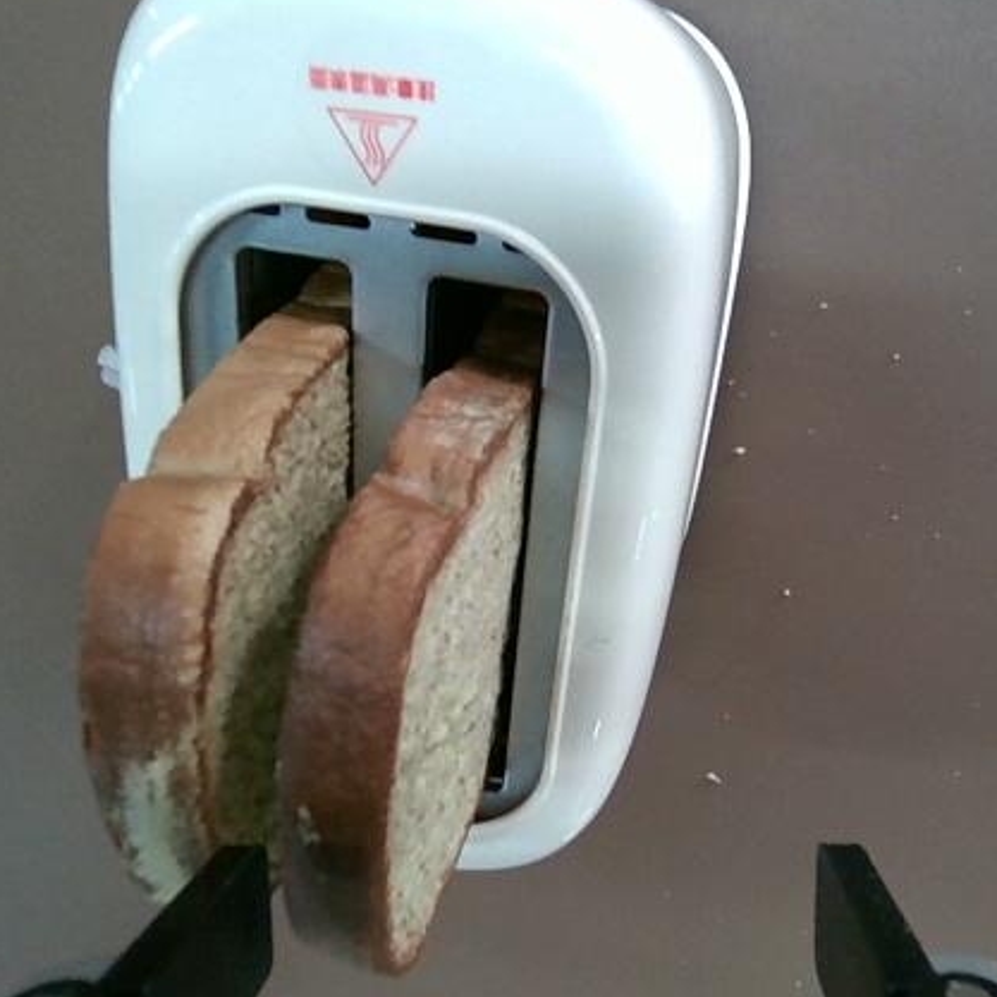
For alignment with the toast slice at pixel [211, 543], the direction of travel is left.
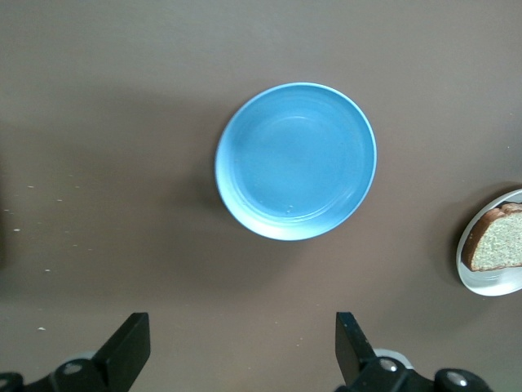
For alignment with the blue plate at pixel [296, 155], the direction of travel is right.
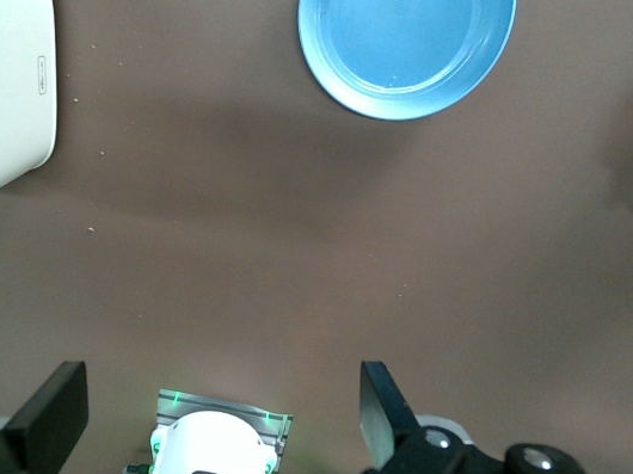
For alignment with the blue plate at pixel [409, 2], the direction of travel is right.
